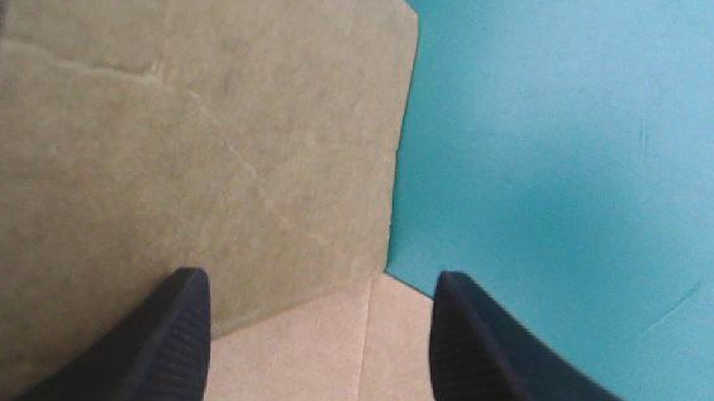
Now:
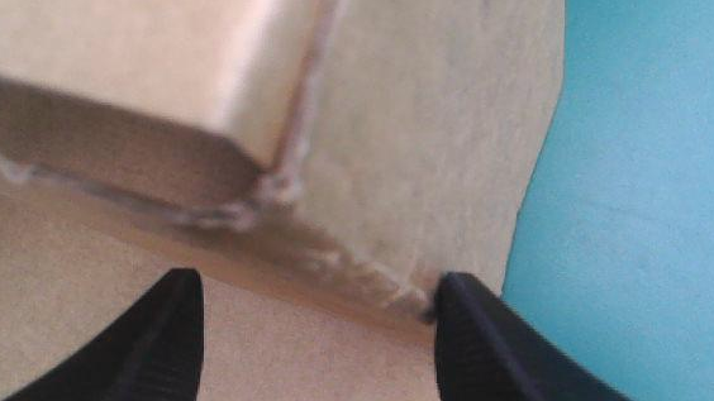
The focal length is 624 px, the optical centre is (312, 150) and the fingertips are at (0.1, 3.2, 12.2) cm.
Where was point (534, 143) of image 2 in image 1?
[395, 93]
